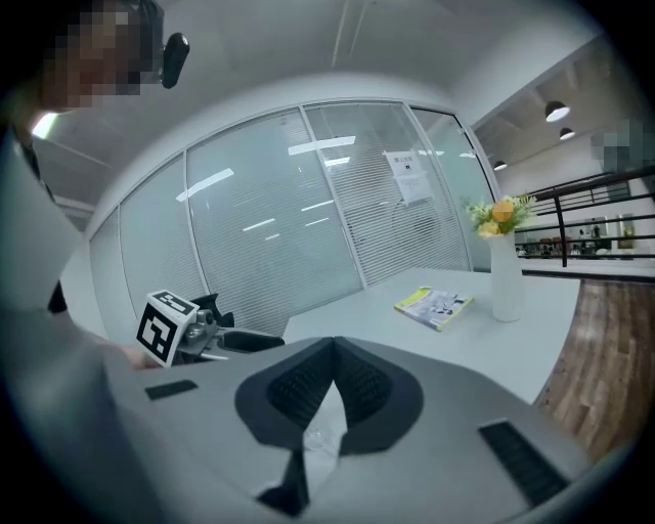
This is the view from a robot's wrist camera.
Q1. Let me know the depth of the spot at (279,137).
Options: 101.3 cm | 22.0 cm | 47.2 cm
A1. 101.3 cm

Q2. distance camera the spot at (279,272)
Options: 57.2 cm | 31.8 cm | 102.9 cm
A2. 102.9 cm

Q3. camera to the spot at (407,215) distance pls
Options: 113.2 cm | 56.6 cm | 226.4 cm | 28.3 cm
A3. 113.2 cm

Q4. Report the depth value at the spot at (396,284).
Options: 58.3 cm | 94.4 cm | 36.0 cm
A4. 94.4 cm

Q5. Compute the depth of the spot at (280,279) in camera coordinates.
Options: 282.7 cm | 103.0 cm | 170.7 cm
A5. 103.0 cm

Q6. What distance is the spot at (339,223) from the camera at?
Options: 17.7 cm | 58.6 cm | 32.2 cm | 106.8 cm
A6. 106.8 cm

Q7. Estimate the distance that separates the spot at (280,279) and the spot at (407,215).
Options: 108.3 cm | 59.4 cm
A7. 108.3 cm

